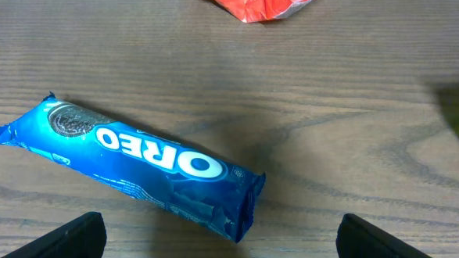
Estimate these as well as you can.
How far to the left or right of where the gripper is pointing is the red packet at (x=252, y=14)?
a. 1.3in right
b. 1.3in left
a. 1.3in right

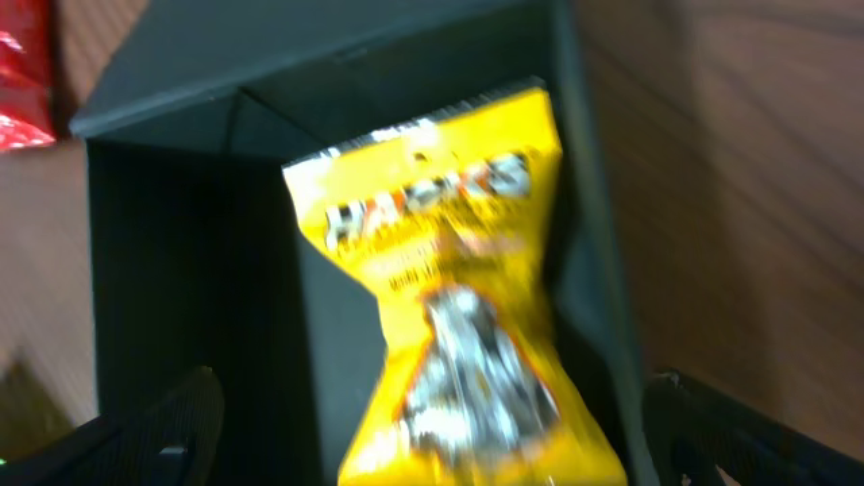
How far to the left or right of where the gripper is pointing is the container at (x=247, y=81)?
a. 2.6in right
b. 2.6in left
b. 2.6in left

